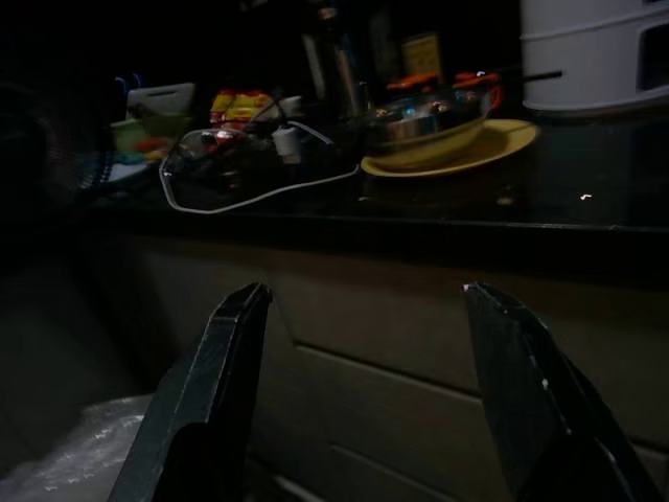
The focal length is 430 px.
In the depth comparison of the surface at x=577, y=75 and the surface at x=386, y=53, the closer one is the surface at x=577, y=75.
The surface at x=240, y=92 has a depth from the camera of one thousand fifty-nine millimetres.
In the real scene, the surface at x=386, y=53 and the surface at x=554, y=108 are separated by three hundred fourteen millimetres, point to point.
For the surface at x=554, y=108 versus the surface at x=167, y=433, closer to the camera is the surface at x=167, y=433.
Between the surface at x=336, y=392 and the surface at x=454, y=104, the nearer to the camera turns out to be the surface at x=454, y=104.
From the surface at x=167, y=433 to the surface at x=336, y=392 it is six hundred seventy-three millimetres.
